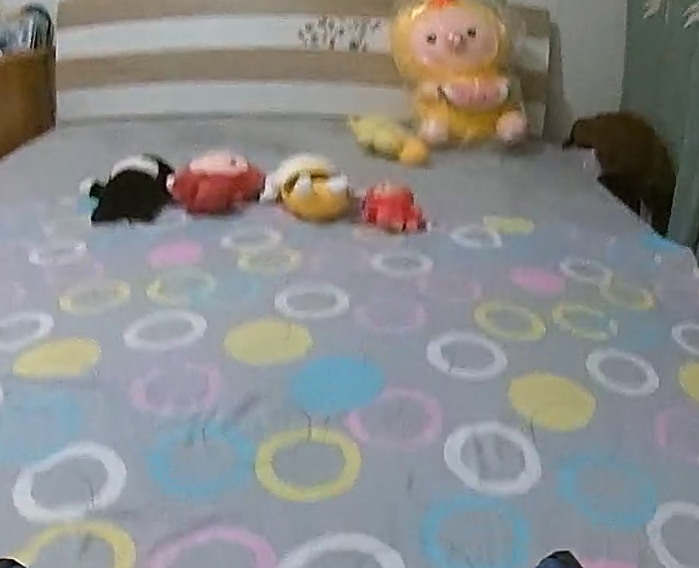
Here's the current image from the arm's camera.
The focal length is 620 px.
Query: Check: point (169,443) nearer than 30cm to camera? Write 1 for yes and 0 for no.
Result: 0
Query: depth from camera for point (76,269)
Result: Roughly 94.5cm.
Query: How far away from the viewer does point (294,564) sit?
Result: Roughly 44.4cm.
Query: Give the depth of point (85,255) relative to the camera.
Result: Roughly 99.4cm.
Query: Point (622,136) is less than 300cm from camera, true? Write 1 for yes and 0 for no.
Result: 1
